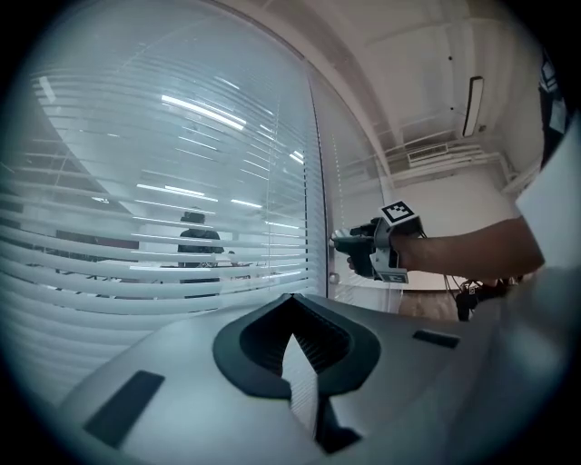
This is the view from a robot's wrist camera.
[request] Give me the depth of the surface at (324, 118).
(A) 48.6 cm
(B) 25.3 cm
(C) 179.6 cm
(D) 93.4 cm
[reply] A
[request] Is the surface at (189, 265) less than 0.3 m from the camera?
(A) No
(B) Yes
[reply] B
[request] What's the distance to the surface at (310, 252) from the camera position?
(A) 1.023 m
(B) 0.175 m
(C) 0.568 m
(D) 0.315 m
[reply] D
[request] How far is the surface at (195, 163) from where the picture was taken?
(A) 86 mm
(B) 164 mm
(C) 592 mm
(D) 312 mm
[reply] B
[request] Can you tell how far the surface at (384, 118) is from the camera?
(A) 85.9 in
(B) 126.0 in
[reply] A
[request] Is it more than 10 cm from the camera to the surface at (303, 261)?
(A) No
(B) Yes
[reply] B
